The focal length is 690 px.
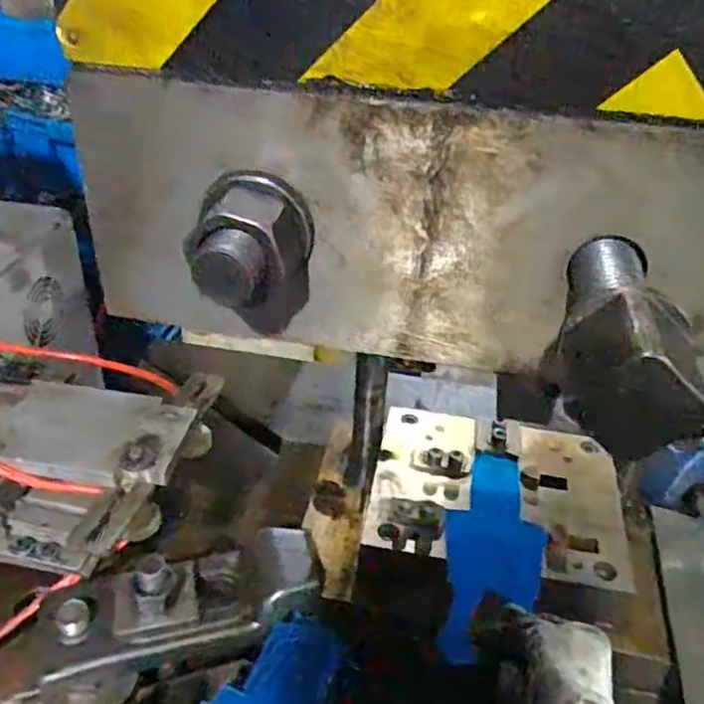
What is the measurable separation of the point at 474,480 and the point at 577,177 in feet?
1.224

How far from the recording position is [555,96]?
0.705ft

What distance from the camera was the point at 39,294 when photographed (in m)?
1.067

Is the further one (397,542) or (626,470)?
(626,470)

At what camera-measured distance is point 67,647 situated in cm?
48.4

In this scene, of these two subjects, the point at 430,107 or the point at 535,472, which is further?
the point at 535,472

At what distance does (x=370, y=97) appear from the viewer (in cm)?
22.4

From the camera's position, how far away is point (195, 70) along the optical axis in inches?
9.17

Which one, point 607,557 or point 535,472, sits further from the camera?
point 535,472

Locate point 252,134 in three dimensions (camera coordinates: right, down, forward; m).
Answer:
(-0.035, -0.076, 0.241)

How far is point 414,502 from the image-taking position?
0.525 m

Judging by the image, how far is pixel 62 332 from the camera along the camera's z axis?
1.089m

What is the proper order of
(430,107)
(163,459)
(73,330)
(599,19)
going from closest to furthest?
(599,19) → (430,107) → (163,459) → (73,330)

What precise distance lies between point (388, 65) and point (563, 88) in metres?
0.056

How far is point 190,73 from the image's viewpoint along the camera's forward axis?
9.20 inches

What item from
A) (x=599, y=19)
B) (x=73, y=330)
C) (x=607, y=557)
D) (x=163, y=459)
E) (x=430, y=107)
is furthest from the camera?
(x=73, y=330)

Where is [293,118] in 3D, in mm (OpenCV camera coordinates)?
(-20, -80, 235)

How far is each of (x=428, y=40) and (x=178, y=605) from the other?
0.416 meters

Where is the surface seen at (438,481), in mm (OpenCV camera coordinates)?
(70, 106, 559)

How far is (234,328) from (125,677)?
542mm

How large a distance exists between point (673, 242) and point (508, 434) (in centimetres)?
38.8

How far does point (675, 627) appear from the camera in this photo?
501 millimetres

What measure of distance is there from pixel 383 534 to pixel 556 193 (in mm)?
349
